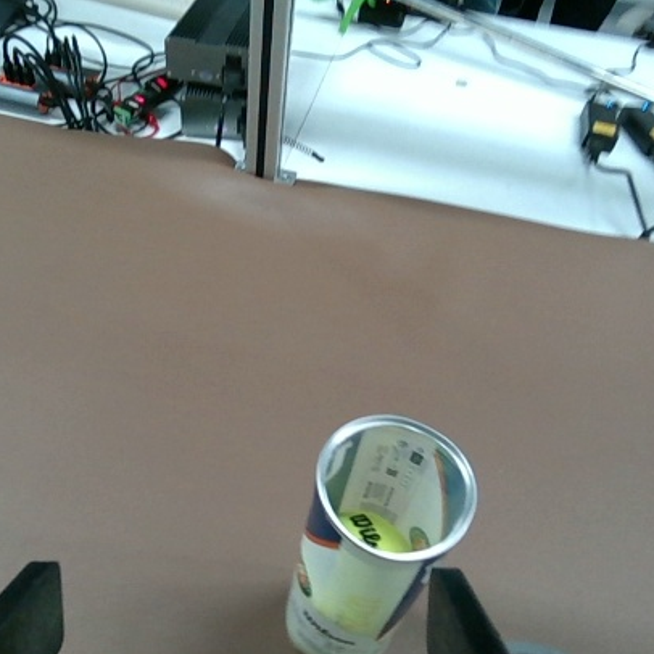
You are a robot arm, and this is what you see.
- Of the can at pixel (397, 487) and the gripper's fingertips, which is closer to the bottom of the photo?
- The gripper's fingertips are nearer the bottom of the photo than the can at pixel (397, 487).
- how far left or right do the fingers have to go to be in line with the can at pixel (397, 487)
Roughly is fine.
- Approximately 7 cm to the right.
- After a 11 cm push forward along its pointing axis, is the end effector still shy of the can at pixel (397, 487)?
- Yes.
